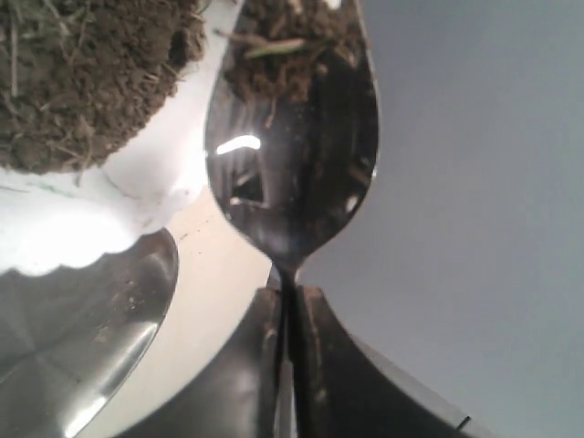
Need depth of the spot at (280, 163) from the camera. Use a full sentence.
The range from the camera to the spot at (280, 163) is 109mm.
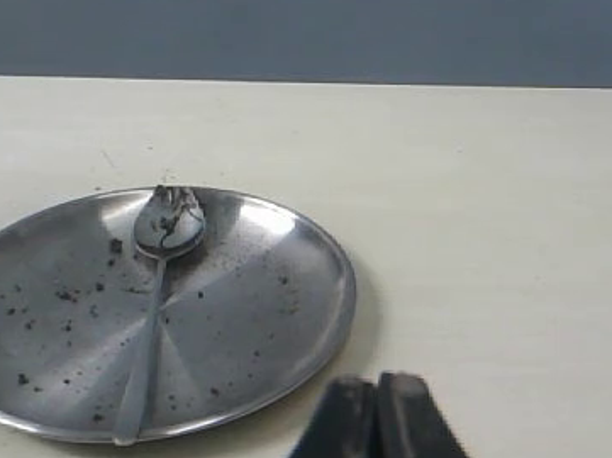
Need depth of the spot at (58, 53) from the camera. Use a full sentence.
The range from the camera to the spot at (58, 53) is 945mm.
